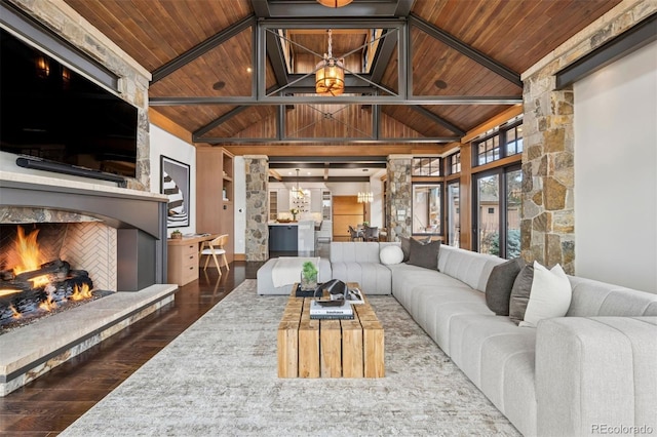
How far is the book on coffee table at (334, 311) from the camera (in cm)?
235.0
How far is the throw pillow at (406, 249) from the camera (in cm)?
468.4
